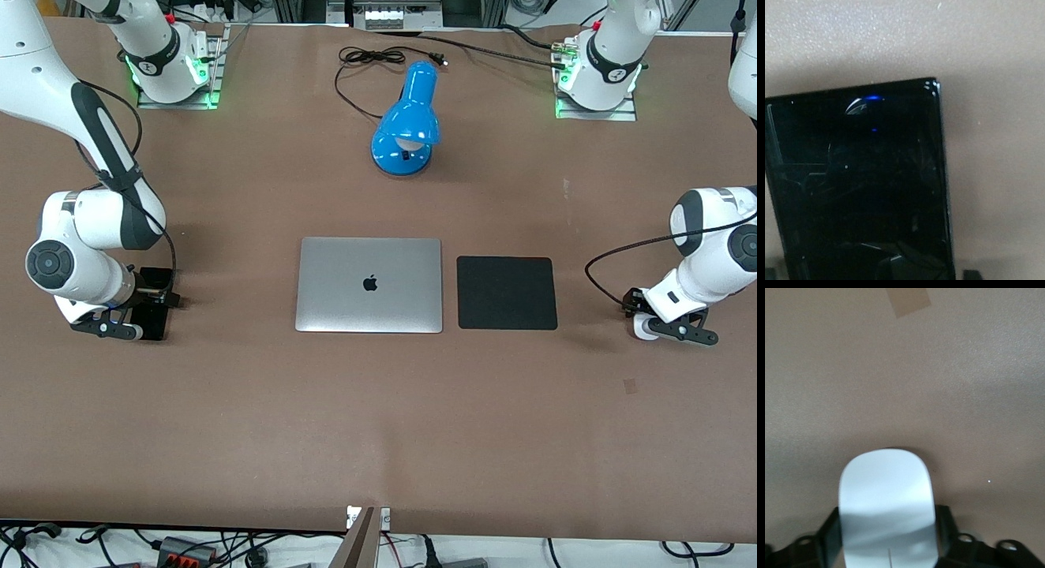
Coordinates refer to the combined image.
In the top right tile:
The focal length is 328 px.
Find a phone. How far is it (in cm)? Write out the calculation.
Position in the image: (854, 185)
Endpoints: (779, 233), (949, 218)
Size in pixels = √((949 - 779)² + (233 - 218)²) = 171 px
Real size ≈ 6.8 cm
Depth = focal length × real size / size in pixels = 328 × 6.8 / 171 = 13.0 cm
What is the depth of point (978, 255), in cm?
15.2
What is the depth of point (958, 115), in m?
0.135
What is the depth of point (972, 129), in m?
0.136
